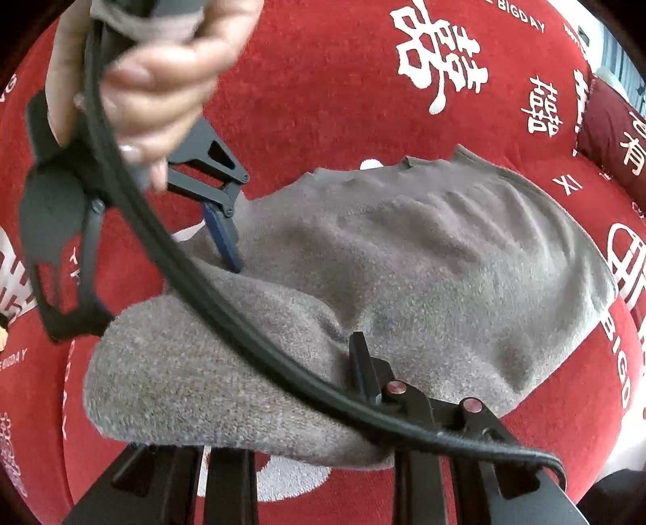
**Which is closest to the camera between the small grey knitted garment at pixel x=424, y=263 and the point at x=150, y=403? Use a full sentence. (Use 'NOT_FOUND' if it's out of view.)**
Of the small grey knitted garment at pixel x=424, y=263 and the point at x=150, y=403, the lower depth value goes to the point at x=150, y=403.

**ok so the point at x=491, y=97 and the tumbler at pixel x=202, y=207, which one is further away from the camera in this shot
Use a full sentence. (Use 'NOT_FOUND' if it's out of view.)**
NOT_FOUND

